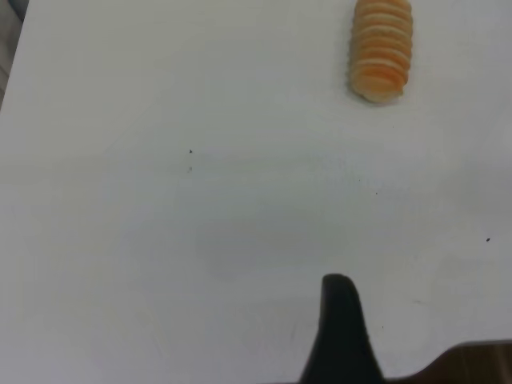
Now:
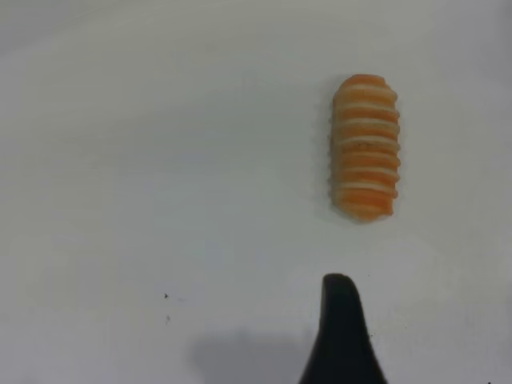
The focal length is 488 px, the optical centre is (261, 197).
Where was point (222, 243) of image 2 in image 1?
[247, 117]
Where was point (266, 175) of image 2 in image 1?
[290, 68]
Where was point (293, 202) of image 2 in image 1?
[313, 88]
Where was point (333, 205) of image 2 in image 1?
[350, 92]
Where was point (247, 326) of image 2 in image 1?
[264, 180]
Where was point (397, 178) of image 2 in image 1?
[409, 65]
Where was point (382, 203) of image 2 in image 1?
[394, 78]
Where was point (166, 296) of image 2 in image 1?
[193, 154]
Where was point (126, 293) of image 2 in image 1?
[157, 150]
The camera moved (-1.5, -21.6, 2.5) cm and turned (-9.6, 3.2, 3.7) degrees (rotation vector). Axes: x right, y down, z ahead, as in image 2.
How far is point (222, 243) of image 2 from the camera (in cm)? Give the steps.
Match in image 1: (247, 117)
Lens distortion: small
With the camera's turn undone = (247, 117) rotated by (9.6, -3.2, -3.7) degrees = (210, 31)
Disparity in y = 31 - 243 = -212 px
Pixels from centre = 31 - 197 = -166 px
Depth = (focal length × move down - pixels from centre × move ahead) / disparity = (488 × (-21.6) - (-166) × 2.5) / (-212) = (-10540.8 - (-415)) / (-212) = -10125.8 / (-212) = 47.8 cm
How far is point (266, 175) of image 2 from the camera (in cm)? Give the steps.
Match in image 1: (290, 68)
Lens distortion: small
With the camera's turn undone = (290, 68) rotated by (9.6, -3.2, -3.7) degrees = (252, -25)
Disparity in y = -25 - 175 = -200 px
Pixels from centre = -25 - 197 = -222 px
Depth = (focal length × move down - pixels from centre × move ahead) / disparity = (488 × (-21.6) - (-222) × 2.5) / (-200) = (-10540.8 - (-555)) / (-200) = -9985.8 / (-200) = 49.9 cm
